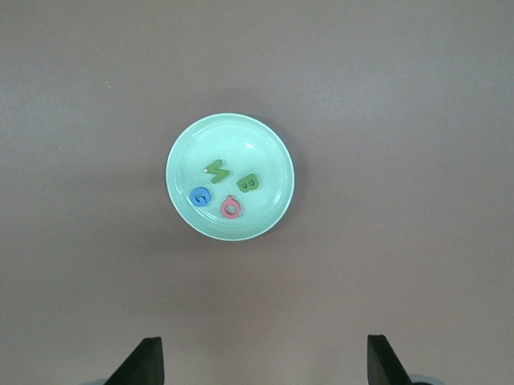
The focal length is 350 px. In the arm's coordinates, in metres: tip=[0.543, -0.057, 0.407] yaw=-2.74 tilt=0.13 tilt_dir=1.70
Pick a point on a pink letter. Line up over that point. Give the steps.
Pink letter: pixel (231, 207)
Where the gripper would land: (287, 195)
Error right in the image ≈ -0.091 m
Error up in the image ≈ -0.022 m
Image right, in the arm's axes = (cos(yaw), sin(yaw)) = (cos(-2.74), sin(-2.74)) = (-0.920, -0.391)
Image up, in the arm's axes = (-sin(yaw), cos(yaw)) = (0.391, -0.920)
Move = error right * image right + error up * image up = -0.091 * (-0.920, -0.391) + (-0.022) * (0.391, -0.920) = (0.075, 0.056) m
Target = tip + move = (0.543, -0.057) + (0.075, 0.056) = (0.618, -0.001) m
Length of the move = sqrt(0.075^2 + 0.056^2) = 0.094 m
Already lined up (within 0.02 m)? 0.094 >= 0.02, so no
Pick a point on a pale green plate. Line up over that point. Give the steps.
Pale green plate: pixel (273, 161)
Where the gripper would land: (287, 195)
Error right in the image ≈ -0.022 m
Error up in the image ≈ 0.052 m
Image right, in the arm's axes = (cos(yaw), sin(yaw)) = (cos(-2.74), sin(-2.74)) = (-0.920, -0.391)
Image up, in the arm's axes = (-sin(yaw), cos(yaw)) = (0.391, -0.920)
Move = error right * image right + error up * image up = -0.022 * (-0.920, -0.391) + 0.052 * (0.391, -0.920) = (0.041, -0.039) m
Target = tip + move = (0.543, -0.057) + (0.041, -0.039) = (0.584, -0.096) m
Length of the move = sqrt(0.041^2 + (-0.039)^2) = 0.057 m
Already lined up (within 0.02 m)? 0.057 >= 0.02, so no
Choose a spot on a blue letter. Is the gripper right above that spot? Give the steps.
Blue letter: pixel (203, 197)
Where the gripper would land: (287, 195)
Error right in the image ≈ -0.136 m
Error up in the image ≈ -0.005 m
Image right, in the arm's axes = (cos(yaw), sin(yaw)) = (cos(-2.74), sin(-2.74)) = (-0.920, -0.391)
Image up, in the arm's axes = (-sin(yaw), cos(yaw)) = (0.391, -0.920)
Move = error right * image right + error up * image up = -0.136 * (-0.920, -0.391) + (-0.005) * (0.391, -0.920) = (0.123, 0.058) m
Target = tip + move = (0.543, -0.057) + (0.123, 0.058) = (0.666, 0.001) m
Length of the move = sqrt(0.123^2 + 0.058^2) = 0.136 m
Lined up (within 0.02 m)? 0.136 >= 0.02, so no
